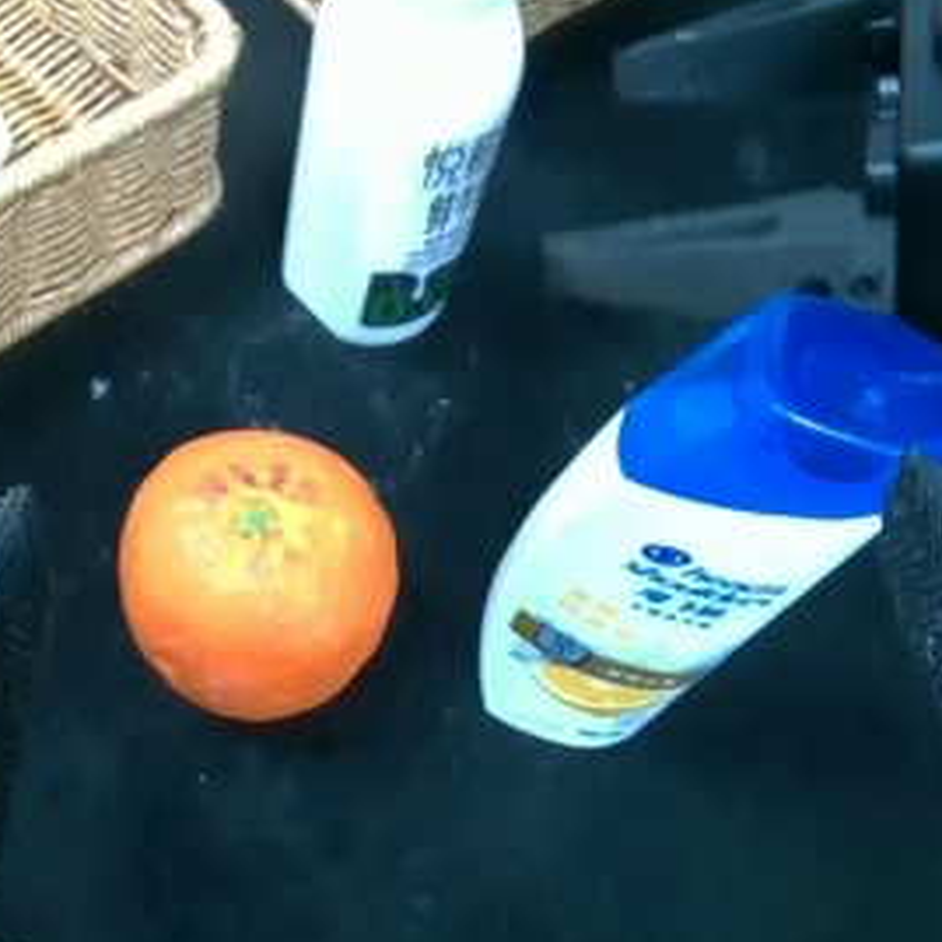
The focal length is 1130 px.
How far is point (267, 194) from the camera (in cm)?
40.6
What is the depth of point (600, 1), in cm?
48.3
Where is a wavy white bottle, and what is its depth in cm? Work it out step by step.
Pixel: (421, 43)
Edge pixels: (306, 115), (500, 142)
Apparent size = √((500 - 306)² + (142 - 115)²) = 196 px
Physical size ≈ 5.5 cm
Distance from the camera = focal length × physical size / apparent size = 1130 × 5.5 / 196 = 31.7 cm
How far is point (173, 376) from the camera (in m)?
0.365
